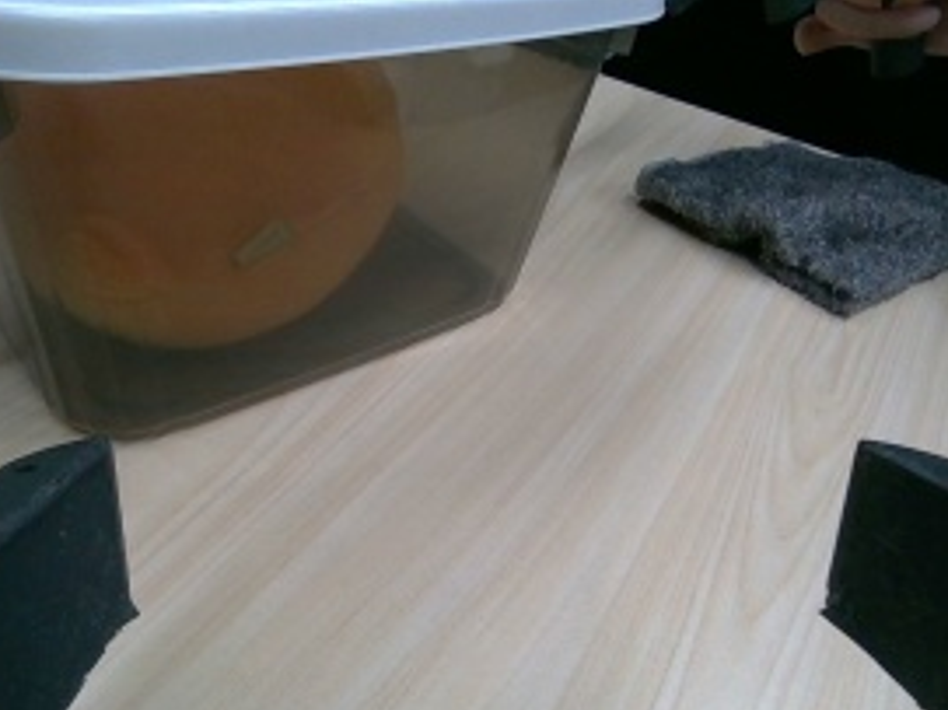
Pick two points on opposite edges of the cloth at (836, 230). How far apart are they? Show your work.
Real span ~ 16.3 cm
Endpoints: (653, 165), (946, 269)
Apparent span = sqrt((946 - 653)**2 + (269 - 165)**2) = 311 px
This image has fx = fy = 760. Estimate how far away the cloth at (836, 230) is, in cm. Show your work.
Depth = focal length * real span / apparent span = 760 * 16.3 / 311 = 39.8 cm
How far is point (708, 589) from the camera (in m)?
0.230
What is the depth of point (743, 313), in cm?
35.3
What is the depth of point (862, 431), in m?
0.298
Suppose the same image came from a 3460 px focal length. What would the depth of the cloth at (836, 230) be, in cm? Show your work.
Depth = focal length * real span / apparent span = 3460 * 16.3 / 311 = 181.3 cm
